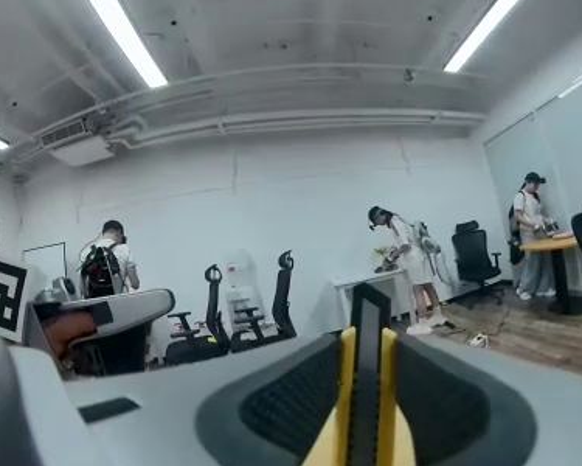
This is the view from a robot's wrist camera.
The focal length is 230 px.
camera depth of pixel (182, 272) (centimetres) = 294
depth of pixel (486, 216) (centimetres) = 261
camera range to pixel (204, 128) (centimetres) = 266
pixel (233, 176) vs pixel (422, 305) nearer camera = pixel (422, 305)
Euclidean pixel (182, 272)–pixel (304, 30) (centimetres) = 322
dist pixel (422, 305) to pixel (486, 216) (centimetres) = 178
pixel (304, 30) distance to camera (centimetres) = 227
